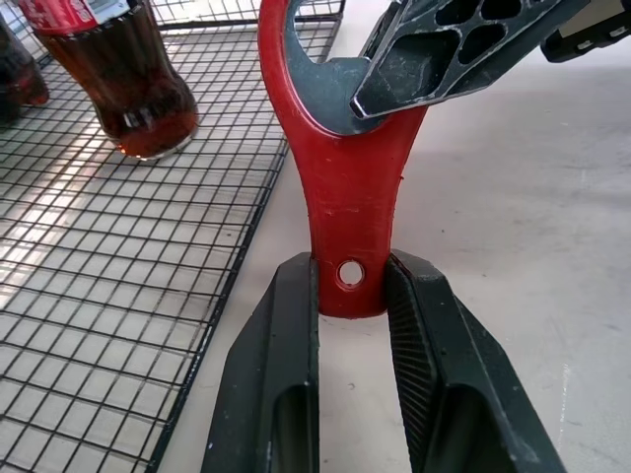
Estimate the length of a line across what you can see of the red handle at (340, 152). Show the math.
Real size ≈ 2.7 cm
Opposite edges: (297, 163), (416, 134)
Size in pixels = √((416 - 297)² + (163 - 134)²) = 122 px
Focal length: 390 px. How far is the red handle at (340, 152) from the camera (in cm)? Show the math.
Distance = focal length × real size / size in pixels = 390 × 2.7 / 122 = 8.6 cm
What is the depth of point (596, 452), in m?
0.11
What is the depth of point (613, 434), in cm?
10.8
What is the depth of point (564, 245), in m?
0.15
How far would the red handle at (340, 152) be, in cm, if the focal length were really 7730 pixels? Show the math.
Distance = focal length × real size / size in pixels = 7730 × 2.7 / 122 = 171.1 cm
